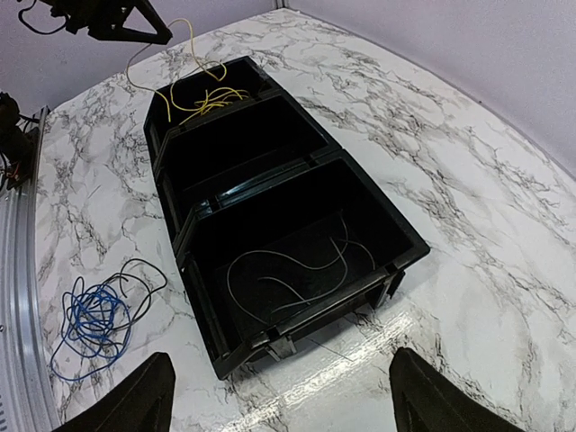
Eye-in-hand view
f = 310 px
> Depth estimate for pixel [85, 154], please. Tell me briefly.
Roughly 45.7 cm from the viewpoint.
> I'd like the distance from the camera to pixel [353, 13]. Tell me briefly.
I'd say 58.6 cm.
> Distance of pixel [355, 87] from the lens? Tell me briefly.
The depth is 46.2 cm.
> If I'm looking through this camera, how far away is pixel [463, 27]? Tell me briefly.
It's roughly 38.4 cm from the lens.
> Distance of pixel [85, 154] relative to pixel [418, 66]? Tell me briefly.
approx 61.9 cm
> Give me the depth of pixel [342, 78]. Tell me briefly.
48.2 cm.
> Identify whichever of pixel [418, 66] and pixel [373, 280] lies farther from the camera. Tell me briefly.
It's pixel [418, 66].
